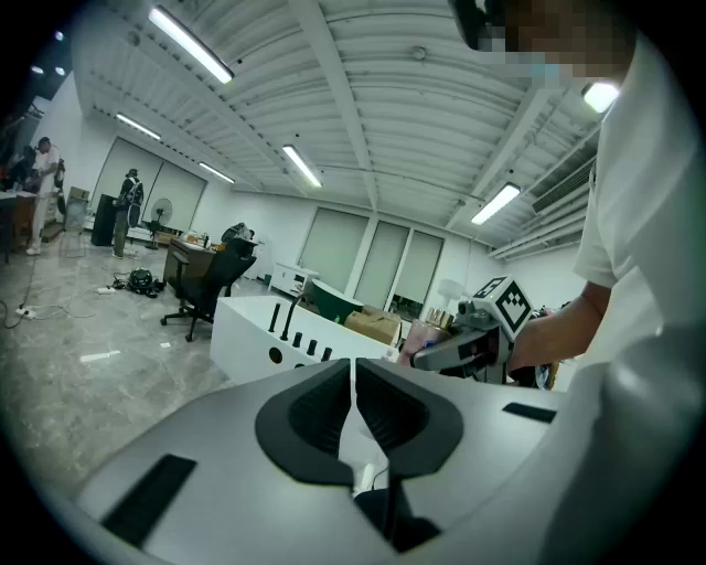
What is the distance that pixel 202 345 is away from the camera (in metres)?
1.19

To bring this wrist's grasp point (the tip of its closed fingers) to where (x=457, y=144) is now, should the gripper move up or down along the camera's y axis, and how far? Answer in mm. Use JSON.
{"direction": "up", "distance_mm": 1688}

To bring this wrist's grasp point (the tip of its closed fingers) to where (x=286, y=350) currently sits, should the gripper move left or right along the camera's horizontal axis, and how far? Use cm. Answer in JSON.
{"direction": "left", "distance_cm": 40.0}

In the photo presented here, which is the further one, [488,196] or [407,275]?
[407,275]

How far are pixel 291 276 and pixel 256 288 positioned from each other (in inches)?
36.86

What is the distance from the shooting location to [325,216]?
4.33 m

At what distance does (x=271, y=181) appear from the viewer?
166.74 inches

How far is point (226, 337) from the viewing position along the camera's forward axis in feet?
3.47

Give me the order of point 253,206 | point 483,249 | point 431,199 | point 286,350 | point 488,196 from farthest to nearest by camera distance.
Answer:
point 253,206
point 483,249
point 431,199
point 488,196
point 286,350

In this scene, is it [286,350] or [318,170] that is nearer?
[286,350]

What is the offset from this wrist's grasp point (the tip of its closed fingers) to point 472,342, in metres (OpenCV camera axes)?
(0.147, 0.027, 0.071)

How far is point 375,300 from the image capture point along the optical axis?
155.19 inches

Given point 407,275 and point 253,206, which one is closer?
point 407,275

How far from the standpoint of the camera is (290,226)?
14.672 ft

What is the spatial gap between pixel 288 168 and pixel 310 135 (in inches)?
50.65

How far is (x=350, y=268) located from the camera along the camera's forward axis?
162.22 inches

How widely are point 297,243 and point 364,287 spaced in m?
2.21

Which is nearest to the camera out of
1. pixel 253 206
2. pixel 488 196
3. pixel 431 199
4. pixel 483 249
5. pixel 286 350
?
pixel 286 350

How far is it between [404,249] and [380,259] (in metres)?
0.62

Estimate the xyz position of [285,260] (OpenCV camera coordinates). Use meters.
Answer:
(-1.889, -0.542, 4.456)

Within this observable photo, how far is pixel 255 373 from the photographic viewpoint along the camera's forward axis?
3.188ft

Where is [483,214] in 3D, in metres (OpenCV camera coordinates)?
(1.959, -0.985, 2.025)

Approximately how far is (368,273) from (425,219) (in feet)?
5.96

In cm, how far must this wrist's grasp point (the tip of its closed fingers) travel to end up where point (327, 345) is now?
111.1

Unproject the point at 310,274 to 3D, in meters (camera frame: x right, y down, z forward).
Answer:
(-0.981, -0.142, 3.800)

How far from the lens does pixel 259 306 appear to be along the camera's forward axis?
1347 mm

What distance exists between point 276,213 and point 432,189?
14.024ft
